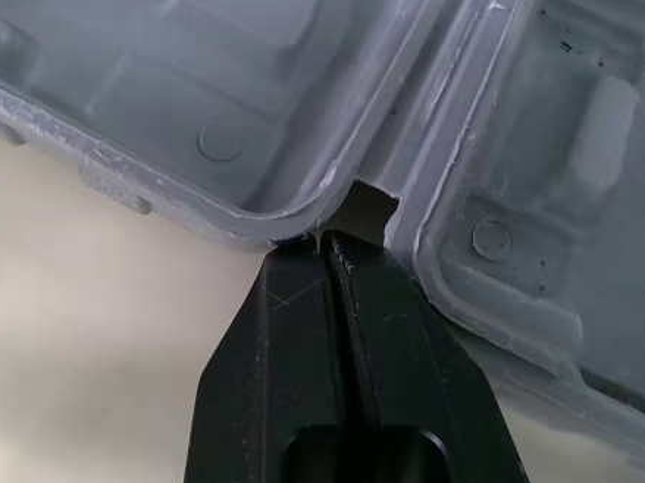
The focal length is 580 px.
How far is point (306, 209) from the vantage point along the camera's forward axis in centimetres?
8.7

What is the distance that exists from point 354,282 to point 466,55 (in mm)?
50

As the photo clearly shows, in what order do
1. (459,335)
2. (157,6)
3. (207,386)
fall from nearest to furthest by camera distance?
1. (207,386)
2. (459,335)
3. (157,6)

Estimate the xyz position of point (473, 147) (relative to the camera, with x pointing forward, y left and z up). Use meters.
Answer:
(0.094, -0.024, 0.015)

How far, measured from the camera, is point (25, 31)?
0.098m

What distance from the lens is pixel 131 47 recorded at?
104 mm

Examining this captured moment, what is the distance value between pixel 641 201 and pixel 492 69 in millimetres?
44

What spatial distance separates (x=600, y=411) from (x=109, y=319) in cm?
7.5

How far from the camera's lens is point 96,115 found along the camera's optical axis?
0.098 m

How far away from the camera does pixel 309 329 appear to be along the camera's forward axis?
0.069 m

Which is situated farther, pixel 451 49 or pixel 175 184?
pixel 451 49

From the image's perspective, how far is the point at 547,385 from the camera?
8.4 cm

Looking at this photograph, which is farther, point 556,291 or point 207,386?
point 556,291

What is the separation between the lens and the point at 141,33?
0.346 feet

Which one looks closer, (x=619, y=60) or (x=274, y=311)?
(x=274, y=311)

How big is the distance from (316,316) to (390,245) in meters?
0.021

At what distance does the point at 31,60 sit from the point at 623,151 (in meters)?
0.112

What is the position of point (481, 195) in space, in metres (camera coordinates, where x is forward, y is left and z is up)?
(0.105, -0.028, 0.008)

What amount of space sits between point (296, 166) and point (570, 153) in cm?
5.4

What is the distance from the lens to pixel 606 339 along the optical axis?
10.9 centimetres

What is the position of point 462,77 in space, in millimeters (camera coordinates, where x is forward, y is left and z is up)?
(101, -24, 29)

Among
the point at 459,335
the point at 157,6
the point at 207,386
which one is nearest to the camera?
the point at 207,386

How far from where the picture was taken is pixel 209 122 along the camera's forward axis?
0.104 metres
